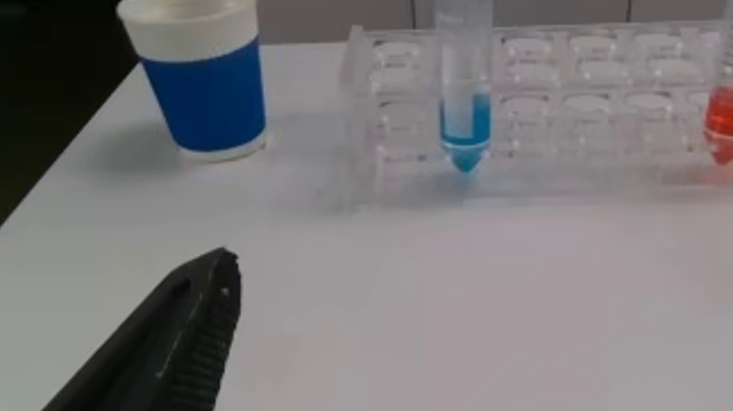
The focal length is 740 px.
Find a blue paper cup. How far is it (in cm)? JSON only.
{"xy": [214, 101], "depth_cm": 43.0}
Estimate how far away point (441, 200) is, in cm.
41.8
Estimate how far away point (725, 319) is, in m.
0.336
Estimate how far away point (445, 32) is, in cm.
37.0
